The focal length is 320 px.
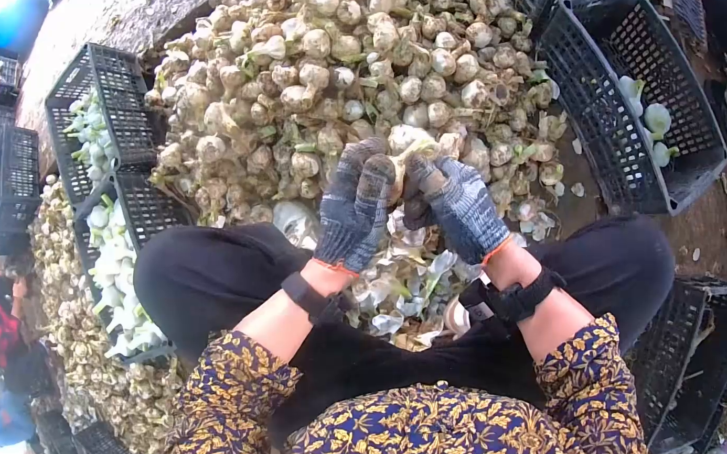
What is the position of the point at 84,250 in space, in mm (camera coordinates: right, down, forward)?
(-781, 68, 653)

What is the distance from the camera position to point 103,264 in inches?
24.26

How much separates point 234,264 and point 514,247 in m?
0.298

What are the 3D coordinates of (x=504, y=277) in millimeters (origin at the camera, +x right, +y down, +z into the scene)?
(131, 46, 276)

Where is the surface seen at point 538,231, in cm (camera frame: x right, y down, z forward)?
(38.8, 1.0, 64.0)

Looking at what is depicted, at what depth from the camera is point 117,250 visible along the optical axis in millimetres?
591

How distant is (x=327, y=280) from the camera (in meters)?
0.302

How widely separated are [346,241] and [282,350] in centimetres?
12.3

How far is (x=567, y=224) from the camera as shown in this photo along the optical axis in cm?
63.5

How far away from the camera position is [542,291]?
0.876 feet

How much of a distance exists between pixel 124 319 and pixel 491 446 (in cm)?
83.5

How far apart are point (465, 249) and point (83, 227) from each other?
93.5 cm

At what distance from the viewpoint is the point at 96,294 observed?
2.033 feet

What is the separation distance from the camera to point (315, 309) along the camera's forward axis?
0.302 meters

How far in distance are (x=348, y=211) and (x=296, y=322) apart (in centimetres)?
11.6

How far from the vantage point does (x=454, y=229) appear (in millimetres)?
282

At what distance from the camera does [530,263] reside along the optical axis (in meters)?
0.273
